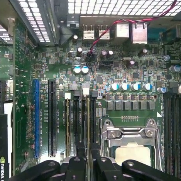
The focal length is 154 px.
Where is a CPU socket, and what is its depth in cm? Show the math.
Pixel: (133, 152)
Edge pixels: (100, 145), (159, 144)
Size in pixels = sqrt((159 - 100)^2 + (145 - 144)^2) = 59 px
Actual size: about 7.2 cm
Distance from the camera = focal length * actual size / size in pixels = 154 * 7.2 / 59 = 18.8 cm
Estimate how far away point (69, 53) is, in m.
0.189
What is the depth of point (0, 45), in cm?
18.5
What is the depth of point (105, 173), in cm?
9.0
